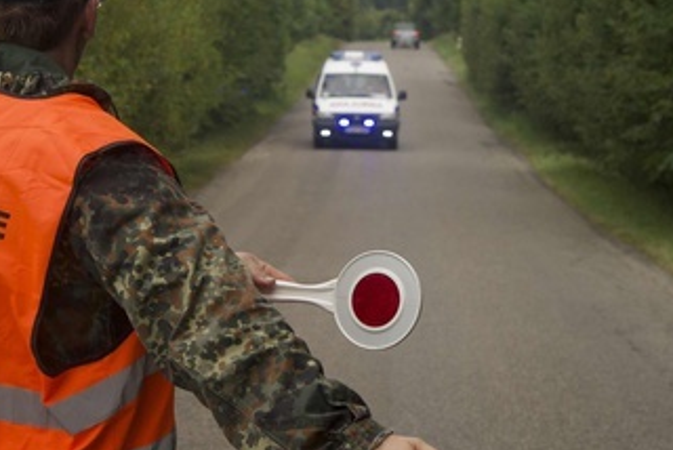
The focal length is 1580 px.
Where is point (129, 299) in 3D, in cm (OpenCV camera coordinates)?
(-31, 11, 234)

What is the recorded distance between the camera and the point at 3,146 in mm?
2485

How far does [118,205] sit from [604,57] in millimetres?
21614

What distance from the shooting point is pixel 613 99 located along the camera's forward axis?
21130 millimetres

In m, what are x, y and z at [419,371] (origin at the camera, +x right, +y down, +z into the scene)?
(0.54, 0.94, 10.36)

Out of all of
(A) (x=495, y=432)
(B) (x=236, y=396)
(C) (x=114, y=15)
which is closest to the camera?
(B) (x=236, y=396)

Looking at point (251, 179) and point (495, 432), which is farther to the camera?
point (251, 179)

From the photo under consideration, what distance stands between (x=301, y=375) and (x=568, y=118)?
2860 centimetres

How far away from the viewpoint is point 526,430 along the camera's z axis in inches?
341

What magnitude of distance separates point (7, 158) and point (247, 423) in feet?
1.87

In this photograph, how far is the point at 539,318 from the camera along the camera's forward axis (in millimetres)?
12696

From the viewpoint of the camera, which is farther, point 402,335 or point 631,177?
point 631,177

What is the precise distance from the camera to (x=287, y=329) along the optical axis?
7.73ft

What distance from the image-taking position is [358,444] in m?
2.32

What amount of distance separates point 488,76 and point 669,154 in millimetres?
33399

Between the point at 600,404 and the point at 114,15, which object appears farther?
the point at 114,15

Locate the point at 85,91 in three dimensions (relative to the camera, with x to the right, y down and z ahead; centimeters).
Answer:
(-42, -22, 261)

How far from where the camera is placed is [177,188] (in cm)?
248

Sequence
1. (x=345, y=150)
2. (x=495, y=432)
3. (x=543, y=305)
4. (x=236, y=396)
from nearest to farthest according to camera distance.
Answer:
(x=236, y=396) < (x=495, y=432) < (x=543, y=305) < (x=345, y=150)

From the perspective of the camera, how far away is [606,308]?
44.2 feet

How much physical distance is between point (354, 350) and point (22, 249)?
856 cm

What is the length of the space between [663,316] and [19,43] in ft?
36.2

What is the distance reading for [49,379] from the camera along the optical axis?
2.46 metres
